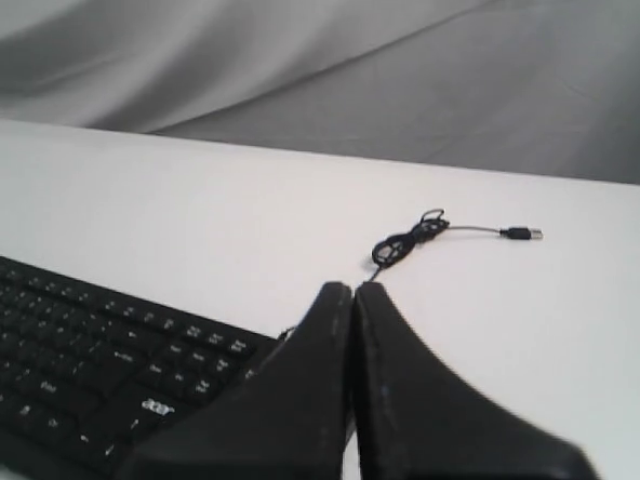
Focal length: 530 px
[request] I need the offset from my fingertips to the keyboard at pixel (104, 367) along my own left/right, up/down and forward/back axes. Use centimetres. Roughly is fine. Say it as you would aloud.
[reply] sixteen centimetres to the left, fifteen centimetres down, nineteen centimetres forward
